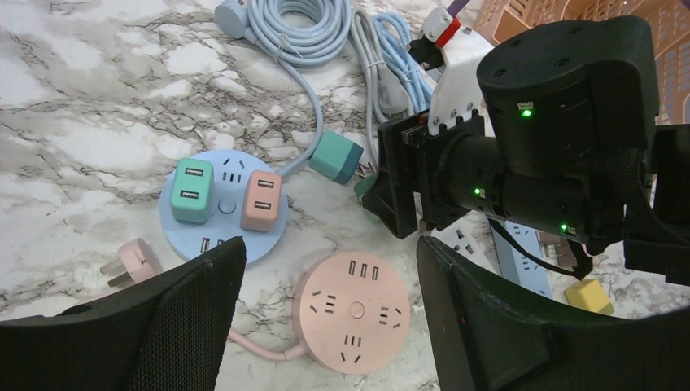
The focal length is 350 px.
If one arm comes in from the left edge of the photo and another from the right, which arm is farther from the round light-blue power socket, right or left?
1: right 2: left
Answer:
1
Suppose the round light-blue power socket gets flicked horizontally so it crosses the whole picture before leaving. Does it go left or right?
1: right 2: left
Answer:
1
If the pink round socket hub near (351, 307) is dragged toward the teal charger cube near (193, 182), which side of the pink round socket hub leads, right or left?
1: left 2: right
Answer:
1
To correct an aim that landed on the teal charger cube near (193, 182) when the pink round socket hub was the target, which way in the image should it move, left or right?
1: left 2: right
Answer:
2
